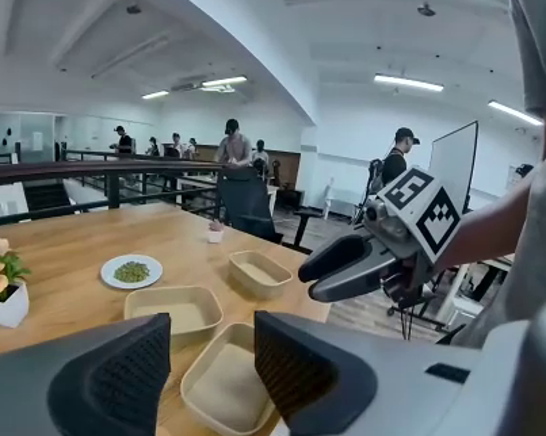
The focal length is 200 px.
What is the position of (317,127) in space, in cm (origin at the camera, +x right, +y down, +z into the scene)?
(115.3, -215.5, 486.9)

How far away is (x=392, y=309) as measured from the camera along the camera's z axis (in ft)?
5.97

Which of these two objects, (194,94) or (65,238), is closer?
(65,238)

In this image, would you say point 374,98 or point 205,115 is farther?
point 205,115

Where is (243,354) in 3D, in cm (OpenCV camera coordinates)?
(-3.9, 23.2, 31.2)

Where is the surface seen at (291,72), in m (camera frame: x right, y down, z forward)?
(0.401, -2.194, 2.801)

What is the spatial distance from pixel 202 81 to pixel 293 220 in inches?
165.76

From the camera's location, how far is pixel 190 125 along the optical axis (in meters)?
5.45

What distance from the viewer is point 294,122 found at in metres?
5.08

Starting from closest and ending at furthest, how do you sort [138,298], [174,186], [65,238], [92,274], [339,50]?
[138,298]
[92,274]
[65,238]
[174,186]
[339,50]

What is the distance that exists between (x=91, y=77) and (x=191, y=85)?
3.03 metres

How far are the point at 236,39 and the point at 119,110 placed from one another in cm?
565.3

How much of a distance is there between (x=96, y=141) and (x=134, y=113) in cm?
147.5

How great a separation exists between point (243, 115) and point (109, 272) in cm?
575.7

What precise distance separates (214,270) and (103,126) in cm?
668.1

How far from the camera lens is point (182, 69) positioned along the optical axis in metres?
4.17

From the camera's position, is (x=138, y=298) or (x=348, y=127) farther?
(x=348, y=127)

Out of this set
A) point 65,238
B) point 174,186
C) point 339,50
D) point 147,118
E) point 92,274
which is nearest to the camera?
point 92,274

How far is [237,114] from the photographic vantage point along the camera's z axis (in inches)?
209.10

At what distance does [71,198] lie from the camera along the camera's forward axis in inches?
129.26

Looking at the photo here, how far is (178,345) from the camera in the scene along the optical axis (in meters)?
0.28

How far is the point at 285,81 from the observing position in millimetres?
2649

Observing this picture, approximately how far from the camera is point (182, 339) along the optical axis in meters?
0.28
